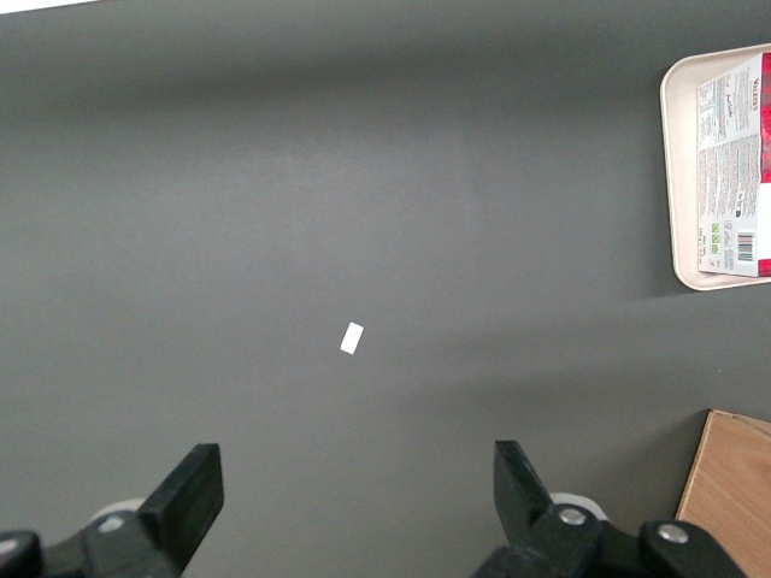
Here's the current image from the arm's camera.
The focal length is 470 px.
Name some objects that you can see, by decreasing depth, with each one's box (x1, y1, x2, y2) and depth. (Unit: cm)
1. small white paper piece: [341, 323, 364, 355]; 57.6 cm
2. white plastic tray: [660, 43, 771, 291]; 51.9 cm
3. white red product box: [698, 53, 771, 277]; 46.5 cm

